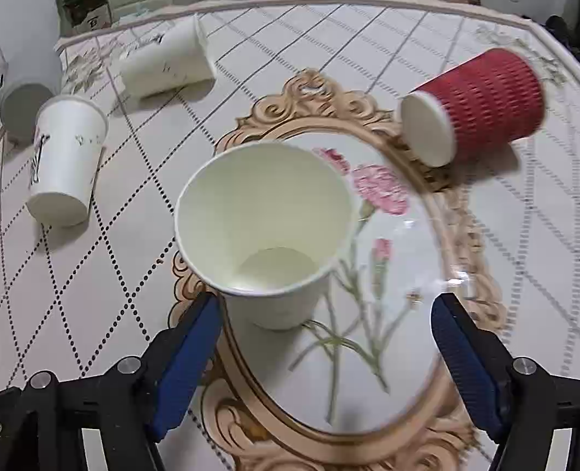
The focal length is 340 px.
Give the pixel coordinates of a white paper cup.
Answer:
[268, 231]

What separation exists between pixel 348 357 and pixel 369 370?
1.4 centimetres

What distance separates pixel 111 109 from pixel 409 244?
1.091 feet

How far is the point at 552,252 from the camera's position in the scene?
21.0cm

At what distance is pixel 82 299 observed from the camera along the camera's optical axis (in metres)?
0.213

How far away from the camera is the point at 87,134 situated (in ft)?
0.764

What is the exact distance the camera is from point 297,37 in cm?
36.6

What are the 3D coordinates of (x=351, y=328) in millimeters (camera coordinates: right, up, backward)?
(36, -57, -198)

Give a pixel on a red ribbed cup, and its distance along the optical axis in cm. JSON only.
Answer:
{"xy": [481, 106], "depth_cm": 20.5}

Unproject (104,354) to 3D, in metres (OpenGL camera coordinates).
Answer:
(-0.127, -0.082, -0.194)

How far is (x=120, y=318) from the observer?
0.207 m

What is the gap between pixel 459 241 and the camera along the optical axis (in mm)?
221

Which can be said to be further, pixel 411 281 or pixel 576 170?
pixel 576 170

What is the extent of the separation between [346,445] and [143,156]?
0.900ft

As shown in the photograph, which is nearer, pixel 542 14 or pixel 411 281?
pixel 411 281

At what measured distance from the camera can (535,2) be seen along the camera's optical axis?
1697 millimetres

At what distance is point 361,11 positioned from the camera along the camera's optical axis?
408mm

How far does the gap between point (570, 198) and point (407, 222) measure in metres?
0.180

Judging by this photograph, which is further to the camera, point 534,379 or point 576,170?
point 576,170
